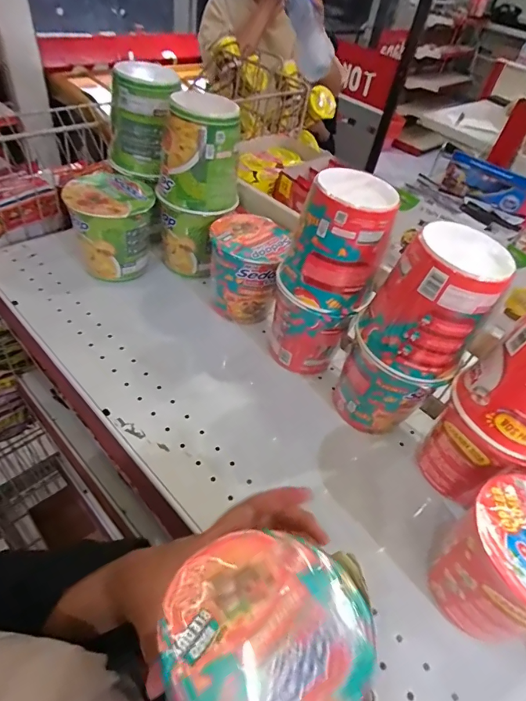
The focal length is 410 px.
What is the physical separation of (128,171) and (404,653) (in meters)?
0.603

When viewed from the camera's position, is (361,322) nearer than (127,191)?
Yes

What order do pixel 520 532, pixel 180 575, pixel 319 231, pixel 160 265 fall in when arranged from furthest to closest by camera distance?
pixel 160 265
pixel 319 231
pixel 520 532
pixel 180 575

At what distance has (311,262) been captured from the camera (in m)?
0.397

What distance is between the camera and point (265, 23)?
1.195 m

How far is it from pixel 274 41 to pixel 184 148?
104.1cm

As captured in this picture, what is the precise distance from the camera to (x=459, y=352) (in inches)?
14.36

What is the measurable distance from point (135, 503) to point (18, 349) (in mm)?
467

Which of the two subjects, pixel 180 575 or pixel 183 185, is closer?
pixel 180 575

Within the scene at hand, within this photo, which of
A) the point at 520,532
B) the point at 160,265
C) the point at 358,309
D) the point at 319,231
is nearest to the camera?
the point at 520,532

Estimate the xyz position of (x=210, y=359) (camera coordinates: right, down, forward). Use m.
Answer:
(-0.065, 0.011, 0.506)

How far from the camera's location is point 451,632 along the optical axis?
1.106 ft

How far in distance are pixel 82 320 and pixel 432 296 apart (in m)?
0.397

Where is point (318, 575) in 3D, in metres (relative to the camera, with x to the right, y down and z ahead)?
(0.032, 0.131, 0.238)

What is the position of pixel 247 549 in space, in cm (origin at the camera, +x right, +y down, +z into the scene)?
(-1.0, 12.2, 25.0)

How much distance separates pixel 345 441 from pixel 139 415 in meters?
0.223

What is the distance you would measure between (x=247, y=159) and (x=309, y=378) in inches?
19.75

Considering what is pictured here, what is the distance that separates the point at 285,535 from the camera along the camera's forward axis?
26.1cm

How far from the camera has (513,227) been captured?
0.586 meters

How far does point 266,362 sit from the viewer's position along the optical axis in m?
0.509

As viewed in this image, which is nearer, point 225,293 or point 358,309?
point 358,309

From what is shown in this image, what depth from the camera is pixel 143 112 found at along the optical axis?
50.6cm

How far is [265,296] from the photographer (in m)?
0.521
